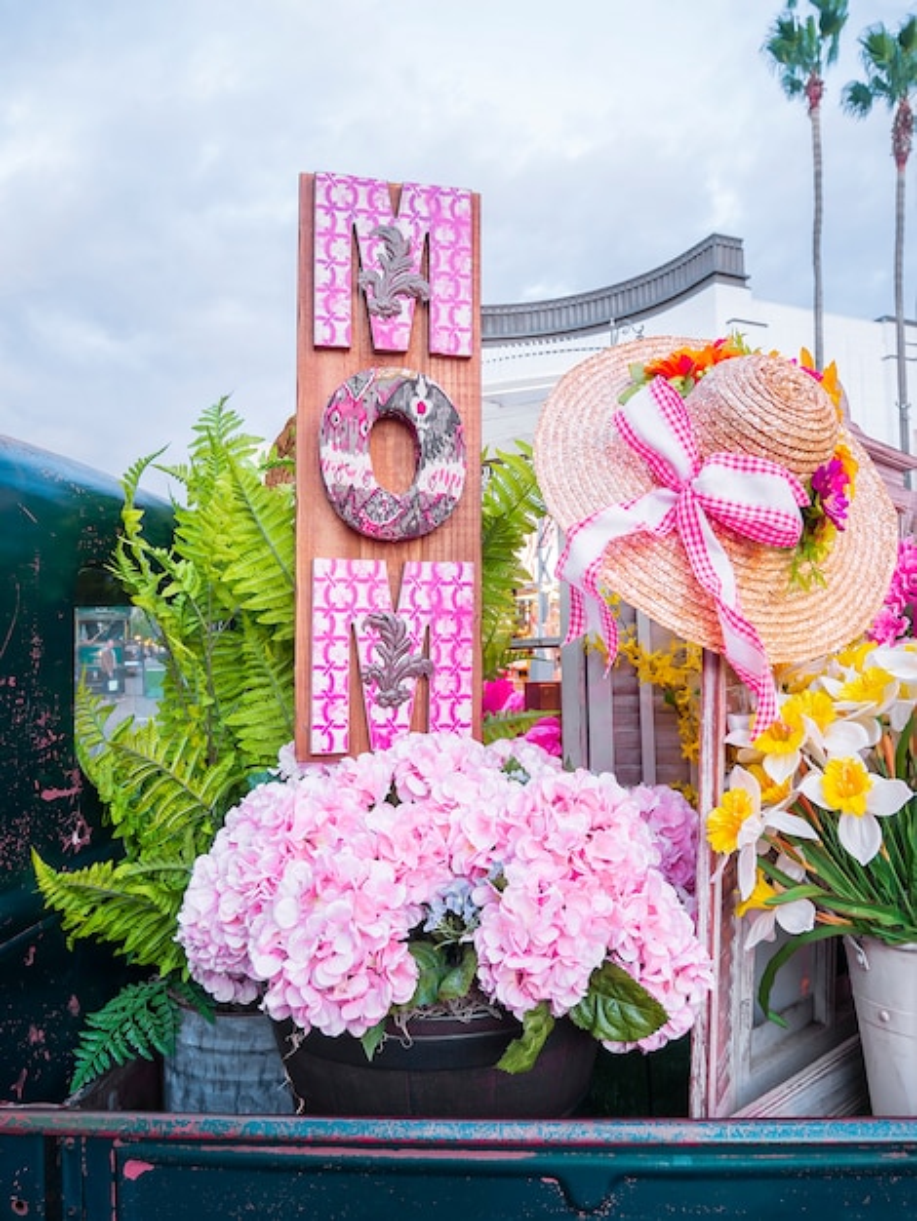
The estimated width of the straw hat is 0.40 m.
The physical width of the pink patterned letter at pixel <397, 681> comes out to 0.20 m.
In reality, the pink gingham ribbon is 0.26 m wide.
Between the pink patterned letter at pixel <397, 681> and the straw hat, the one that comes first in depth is the straw hat.
